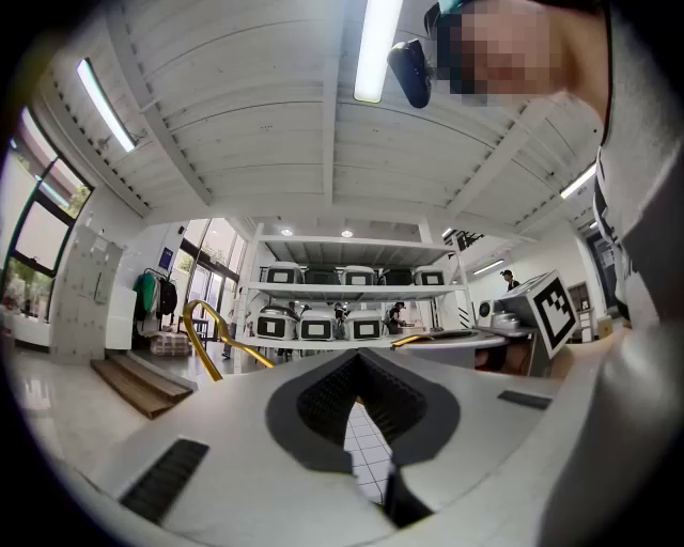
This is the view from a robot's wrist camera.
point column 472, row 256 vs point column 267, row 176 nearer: point column 267, row 176
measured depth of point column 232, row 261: 4.87 m
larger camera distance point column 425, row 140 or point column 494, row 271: point column 494, row 271
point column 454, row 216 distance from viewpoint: 2.19 m
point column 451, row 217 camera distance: 2.25 m
